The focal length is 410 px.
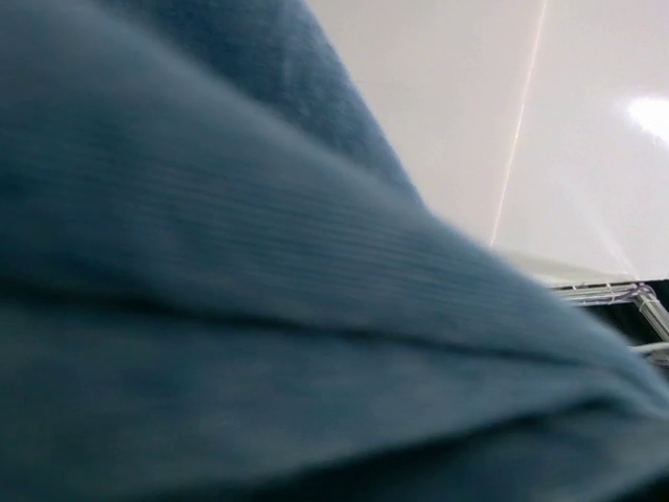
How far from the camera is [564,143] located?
72.3 centimetres

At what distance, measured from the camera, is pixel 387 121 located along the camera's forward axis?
685mm

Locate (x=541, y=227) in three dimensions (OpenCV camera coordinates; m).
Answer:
(0.432, -0.057, 0.850)

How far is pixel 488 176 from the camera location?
76.2 centimetres

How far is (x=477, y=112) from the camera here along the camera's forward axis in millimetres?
679

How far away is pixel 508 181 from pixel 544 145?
0.085 m

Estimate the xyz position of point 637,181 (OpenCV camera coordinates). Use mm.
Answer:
(582, -141, 780)

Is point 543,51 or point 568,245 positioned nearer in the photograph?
point 543,51

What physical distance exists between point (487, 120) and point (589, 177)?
0.251 metres

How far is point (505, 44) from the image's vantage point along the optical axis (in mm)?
609

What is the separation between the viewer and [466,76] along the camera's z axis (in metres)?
0.639

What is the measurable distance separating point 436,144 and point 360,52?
0.206m

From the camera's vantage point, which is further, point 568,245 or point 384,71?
point 568,245

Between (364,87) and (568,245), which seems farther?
(568,245)

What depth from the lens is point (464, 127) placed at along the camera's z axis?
695 mm

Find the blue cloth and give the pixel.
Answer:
[261,314]

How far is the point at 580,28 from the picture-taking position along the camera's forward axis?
59.8 cm

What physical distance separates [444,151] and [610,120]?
0.284 m
